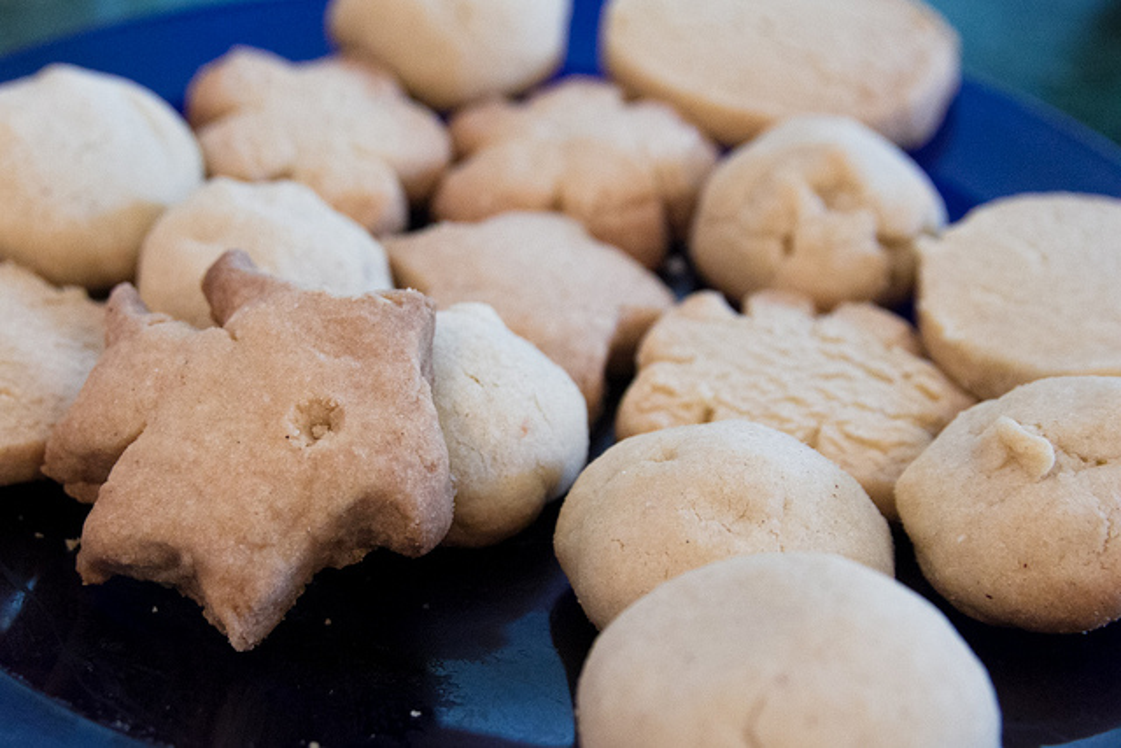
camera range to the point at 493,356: 23.1cm
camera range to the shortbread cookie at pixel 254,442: 20.7cm
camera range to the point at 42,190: 25.6cm
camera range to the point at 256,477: 20.6cm
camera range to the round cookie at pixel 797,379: 25.0cm
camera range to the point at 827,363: 25.4cm
